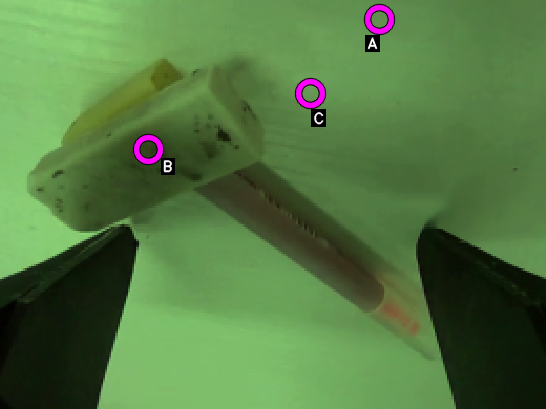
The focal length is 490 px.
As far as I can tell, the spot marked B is 10.1cm from the camera.
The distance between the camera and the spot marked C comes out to 11.6cm.
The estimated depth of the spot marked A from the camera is 10.2cm.
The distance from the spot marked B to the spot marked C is 4.1cm.
